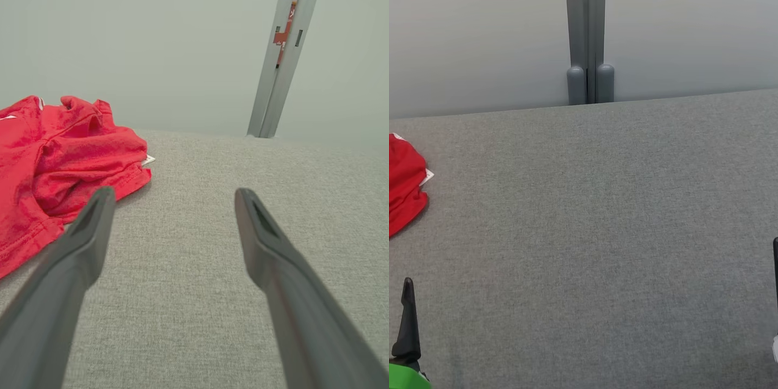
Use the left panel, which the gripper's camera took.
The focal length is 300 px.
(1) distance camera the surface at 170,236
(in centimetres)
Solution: It's roughly 26.7 cm from the lens.
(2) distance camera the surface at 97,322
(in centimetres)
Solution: It's roughly 20.0 cm from the lens.
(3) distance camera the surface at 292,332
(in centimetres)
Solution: It's roughly 6.7 cm from the lens.
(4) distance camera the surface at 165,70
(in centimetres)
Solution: It's roughly 69.0 cm from the lens.
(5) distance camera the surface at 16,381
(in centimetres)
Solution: It's roughly 5.2 cm from the lens.
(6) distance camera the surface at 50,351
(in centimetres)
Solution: It's roughly 6.0 cm from the lens.
